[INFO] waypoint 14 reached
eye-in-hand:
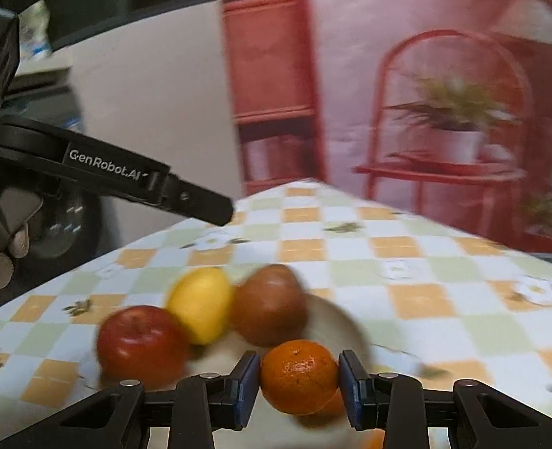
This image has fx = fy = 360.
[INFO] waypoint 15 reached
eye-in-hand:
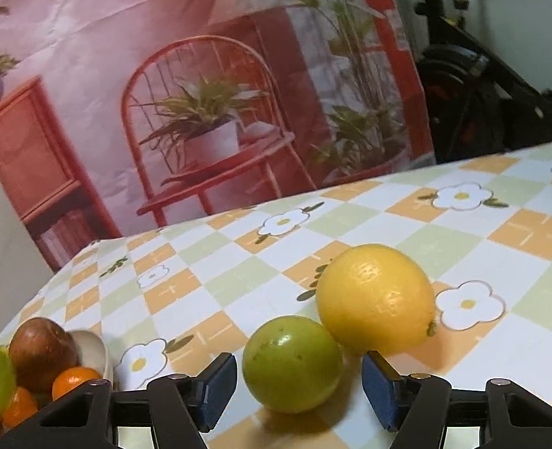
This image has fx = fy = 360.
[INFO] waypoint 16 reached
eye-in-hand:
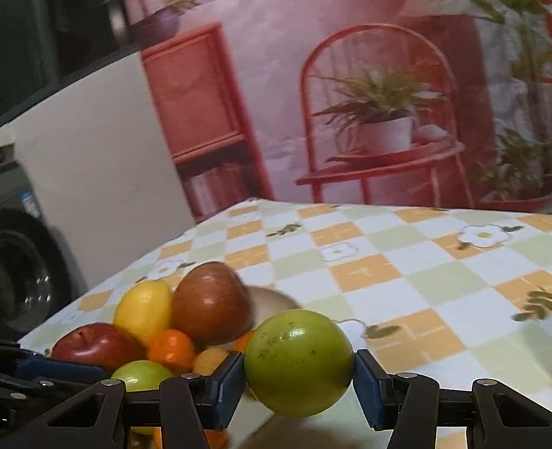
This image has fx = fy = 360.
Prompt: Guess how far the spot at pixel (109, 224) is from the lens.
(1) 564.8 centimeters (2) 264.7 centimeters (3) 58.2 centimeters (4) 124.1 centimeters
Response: 4

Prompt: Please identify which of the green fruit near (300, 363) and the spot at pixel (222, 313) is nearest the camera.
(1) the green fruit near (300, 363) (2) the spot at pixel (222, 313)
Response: 1

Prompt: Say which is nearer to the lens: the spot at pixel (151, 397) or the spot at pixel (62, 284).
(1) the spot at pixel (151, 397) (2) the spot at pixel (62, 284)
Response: 1

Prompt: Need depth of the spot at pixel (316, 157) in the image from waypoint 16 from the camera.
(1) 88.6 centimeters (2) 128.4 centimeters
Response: 1

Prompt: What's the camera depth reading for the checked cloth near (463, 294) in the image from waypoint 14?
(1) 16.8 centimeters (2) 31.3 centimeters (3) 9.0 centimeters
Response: 2

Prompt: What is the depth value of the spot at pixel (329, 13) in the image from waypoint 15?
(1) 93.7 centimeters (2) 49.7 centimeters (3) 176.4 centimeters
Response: 1

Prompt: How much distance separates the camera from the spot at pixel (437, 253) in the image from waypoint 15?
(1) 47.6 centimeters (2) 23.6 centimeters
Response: 2

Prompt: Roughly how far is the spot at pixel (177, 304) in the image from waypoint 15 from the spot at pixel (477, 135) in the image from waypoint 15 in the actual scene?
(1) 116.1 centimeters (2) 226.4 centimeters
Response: 1

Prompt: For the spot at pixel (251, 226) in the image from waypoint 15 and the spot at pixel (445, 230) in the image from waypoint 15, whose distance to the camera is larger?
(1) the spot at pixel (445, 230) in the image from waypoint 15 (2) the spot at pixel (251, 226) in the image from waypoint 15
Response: 2

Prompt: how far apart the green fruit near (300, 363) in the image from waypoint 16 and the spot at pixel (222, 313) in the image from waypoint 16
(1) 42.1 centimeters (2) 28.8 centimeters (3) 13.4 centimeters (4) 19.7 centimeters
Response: 3

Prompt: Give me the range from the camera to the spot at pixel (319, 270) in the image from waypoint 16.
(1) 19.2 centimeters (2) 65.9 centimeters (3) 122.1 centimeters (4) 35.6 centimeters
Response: 4

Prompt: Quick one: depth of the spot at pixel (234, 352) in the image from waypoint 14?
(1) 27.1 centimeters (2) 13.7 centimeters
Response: 1

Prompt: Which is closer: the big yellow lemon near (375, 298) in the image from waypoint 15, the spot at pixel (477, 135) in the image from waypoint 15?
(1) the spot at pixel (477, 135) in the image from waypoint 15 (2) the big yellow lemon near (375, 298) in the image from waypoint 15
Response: 2

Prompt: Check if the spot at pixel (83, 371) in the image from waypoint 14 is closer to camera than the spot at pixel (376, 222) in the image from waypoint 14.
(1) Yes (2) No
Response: 1

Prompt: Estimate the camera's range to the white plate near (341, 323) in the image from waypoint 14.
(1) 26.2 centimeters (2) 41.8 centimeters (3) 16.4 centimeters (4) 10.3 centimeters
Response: 1

